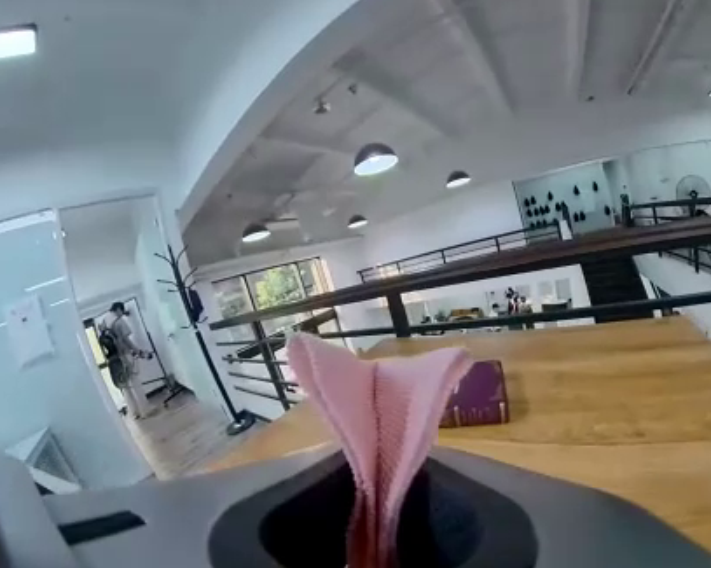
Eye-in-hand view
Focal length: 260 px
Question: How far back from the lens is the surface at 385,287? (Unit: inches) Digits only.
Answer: 43.0

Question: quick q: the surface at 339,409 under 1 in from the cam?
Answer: no

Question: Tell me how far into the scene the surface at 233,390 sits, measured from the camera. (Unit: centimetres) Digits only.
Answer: 229.2

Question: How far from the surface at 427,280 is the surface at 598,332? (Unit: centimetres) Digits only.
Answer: 58.9

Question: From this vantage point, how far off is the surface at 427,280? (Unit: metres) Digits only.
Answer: 0.964

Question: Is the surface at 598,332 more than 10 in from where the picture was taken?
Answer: yes

